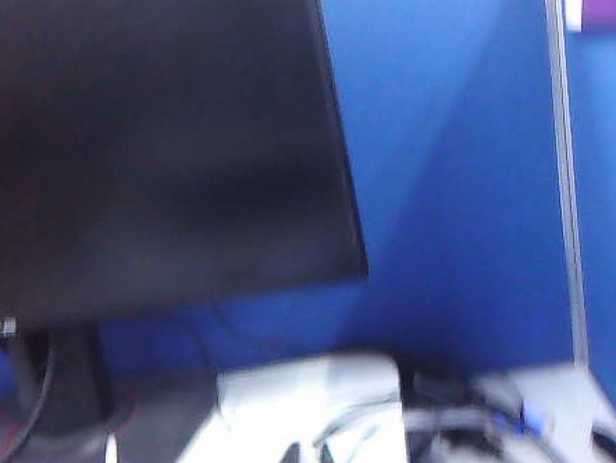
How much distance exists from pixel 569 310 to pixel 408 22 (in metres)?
0.34

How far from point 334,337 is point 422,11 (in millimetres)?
347

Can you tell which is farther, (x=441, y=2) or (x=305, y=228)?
(x=441, y=2)

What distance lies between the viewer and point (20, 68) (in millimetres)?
481

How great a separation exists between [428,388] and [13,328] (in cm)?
37.4

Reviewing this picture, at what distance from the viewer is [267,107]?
473 millimetres

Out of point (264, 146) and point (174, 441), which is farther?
point (174, 441)

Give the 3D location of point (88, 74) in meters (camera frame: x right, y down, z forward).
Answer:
(-0.160, -0.115, 0.477)

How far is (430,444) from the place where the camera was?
1.823 ft

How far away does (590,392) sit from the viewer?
63.6cm

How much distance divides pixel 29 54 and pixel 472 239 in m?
0.43

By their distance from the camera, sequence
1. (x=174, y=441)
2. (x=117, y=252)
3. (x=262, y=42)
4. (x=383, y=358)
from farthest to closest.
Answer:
(x=383, y=358), (x=174, y=441), (x=117, y=252), (x=262, y=42)

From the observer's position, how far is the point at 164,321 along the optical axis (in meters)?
0.70

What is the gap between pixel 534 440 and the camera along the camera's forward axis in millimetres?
580

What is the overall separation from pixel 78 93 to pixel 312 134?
17.4cm

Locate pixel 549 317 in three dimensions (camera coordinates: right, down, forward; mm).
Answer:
(257, 92, 658)

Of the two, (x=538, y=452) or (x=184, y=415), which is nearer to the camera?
(x=538, y=452)

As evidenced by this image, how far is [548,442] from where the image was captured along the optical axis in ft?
1.90

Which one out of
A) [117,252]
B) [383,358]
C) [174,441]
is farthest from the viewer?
[383,358]

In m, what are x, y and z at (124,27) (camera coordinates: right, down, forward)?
(-0.131, -0.148, 0.466)

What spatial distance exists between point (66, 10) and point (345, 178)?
234 mm

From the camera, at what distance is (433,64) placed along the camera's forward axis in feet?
1.95

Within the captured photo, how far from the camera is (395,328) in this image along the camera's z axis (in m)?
0.68
